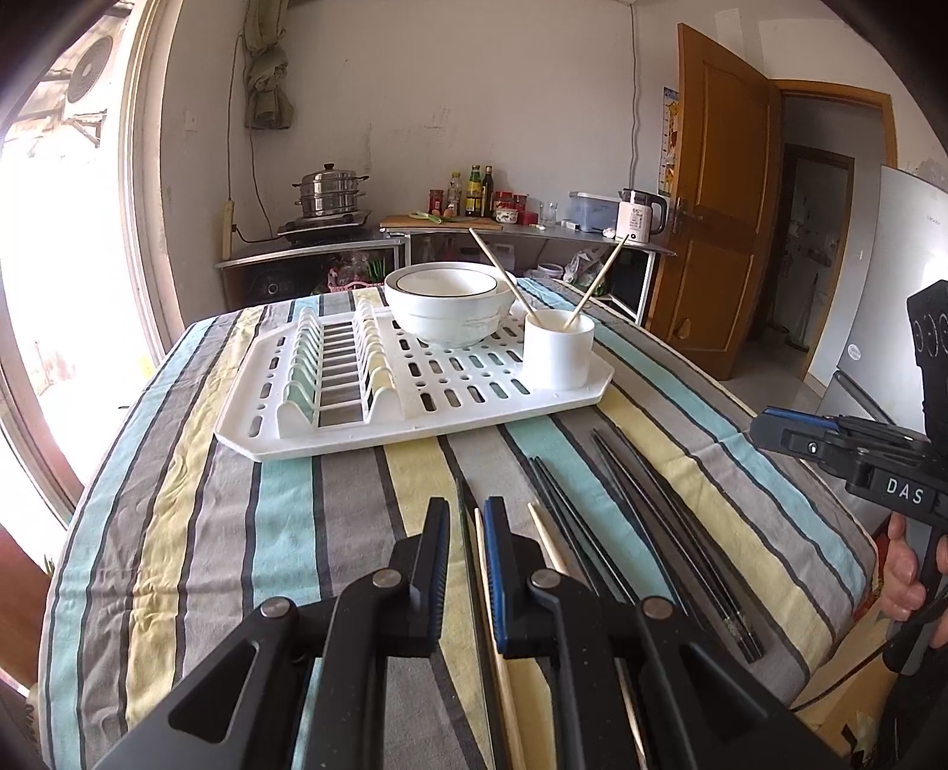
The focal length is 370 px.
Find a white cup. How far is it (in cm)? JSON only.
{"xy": [557, 359], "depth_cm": 32.5}
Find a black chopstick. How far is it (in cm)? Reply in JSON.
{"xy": [732, 616], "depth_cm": 16.2}
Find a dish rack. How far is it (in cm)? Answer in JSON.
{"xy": [330, 383], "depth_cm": 35.0}
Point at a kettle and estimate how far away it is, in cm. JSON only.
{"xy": [637, 204], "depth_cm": 116.0}
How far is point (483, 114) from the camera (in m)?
1.245
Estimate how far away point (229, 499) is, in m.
0.226
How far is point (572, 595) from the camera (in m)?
0.072
